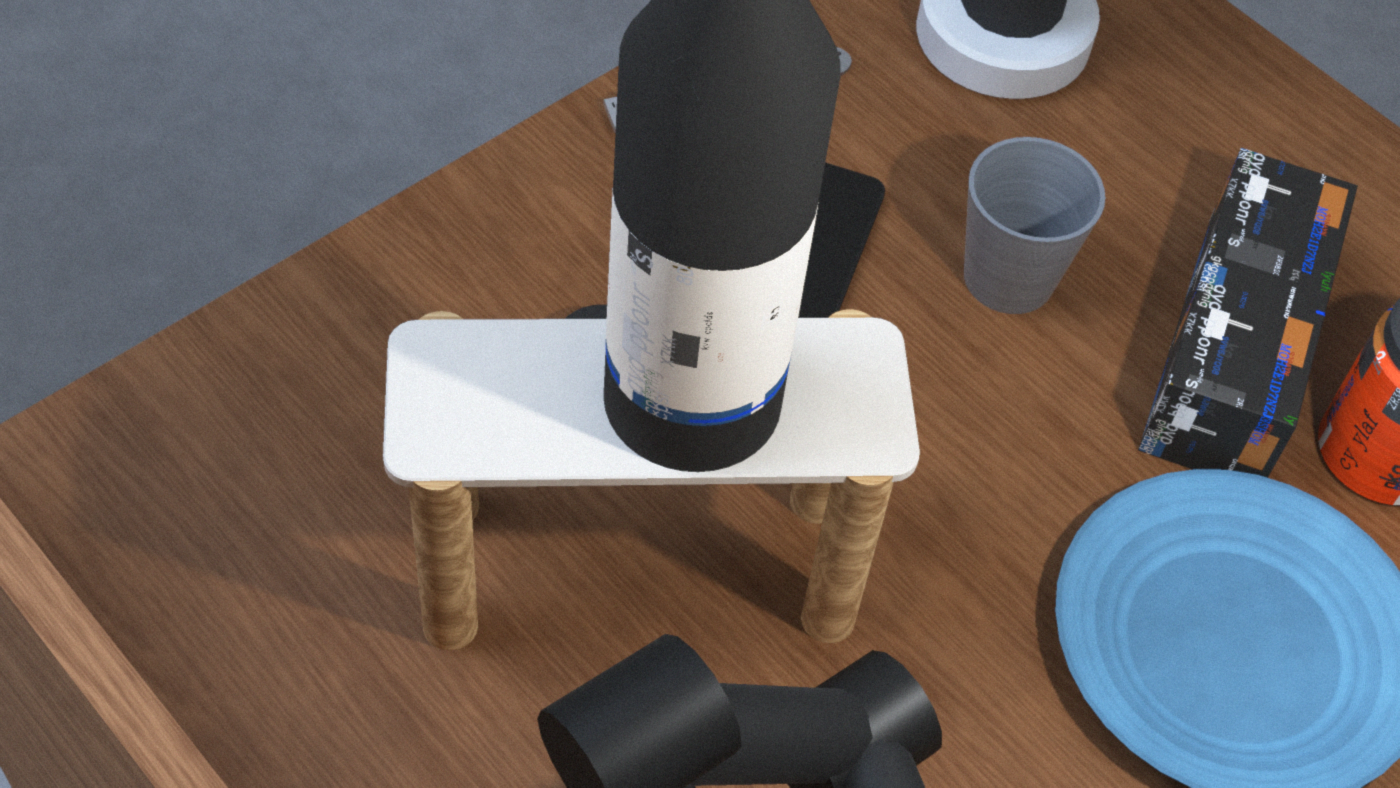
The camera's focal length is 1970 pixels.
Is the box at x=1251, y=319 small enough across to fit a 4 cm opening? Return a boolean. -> false
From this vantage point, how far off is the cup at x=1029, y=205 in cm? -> 122.4 cm
